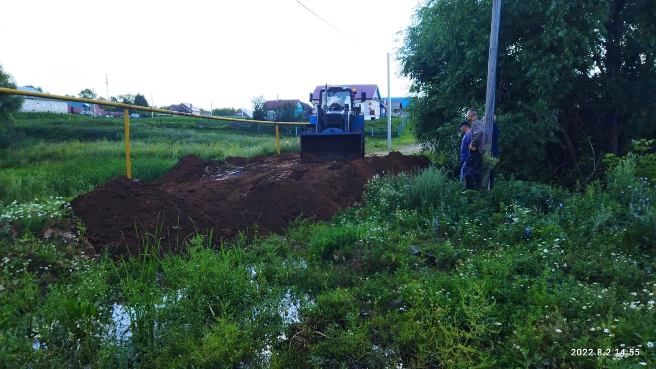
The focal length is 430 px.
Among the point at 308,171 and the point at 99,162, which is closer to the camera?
the point at 99,162

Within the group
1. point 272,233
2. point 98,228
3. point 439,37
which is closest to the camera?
point 98,228

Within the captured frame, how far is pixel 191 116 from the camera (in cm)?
938

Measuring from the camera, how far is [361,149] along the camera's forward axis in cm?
1338

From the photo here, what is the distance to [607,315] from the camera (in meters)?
3.36

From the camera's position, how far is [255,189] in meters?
7.12

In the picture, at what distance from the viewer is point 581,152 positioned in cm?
1238

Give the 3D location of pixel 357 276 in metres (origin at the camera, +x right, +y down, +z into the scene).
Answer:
(0.32, 0.98, 4.61)

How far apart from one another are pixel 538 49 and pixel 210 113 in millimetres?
51052

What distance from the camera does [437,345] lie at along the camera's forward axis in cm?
325

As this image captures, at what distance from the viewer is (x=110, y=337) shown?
331cm

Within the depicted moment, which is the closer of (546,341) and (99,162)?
(546,341)

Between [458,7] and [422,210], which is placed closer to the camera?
[422,210]

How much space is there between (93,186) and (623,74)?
12855 mm

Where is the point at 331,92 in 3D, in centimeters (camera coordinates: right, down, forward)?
(14, -333, 1574)

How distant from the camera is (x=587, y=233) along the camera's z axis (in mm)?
5586

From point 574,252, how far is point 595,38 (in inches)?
326

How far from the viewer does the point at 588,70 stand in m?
11.4

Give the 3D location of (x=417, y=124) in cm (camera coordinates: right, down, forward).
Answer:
(302, -204, 1470)

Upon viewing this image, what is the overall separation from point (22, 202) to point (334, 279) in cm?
466

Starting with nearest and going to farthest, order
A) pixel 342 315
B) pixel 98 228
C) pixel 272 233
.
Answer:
pixel 342 315 < pixel 98 228 < pixel 272 233

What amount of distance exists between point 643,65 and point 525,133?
3788 millimetres

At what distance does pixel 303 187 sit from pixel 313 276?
3621mm
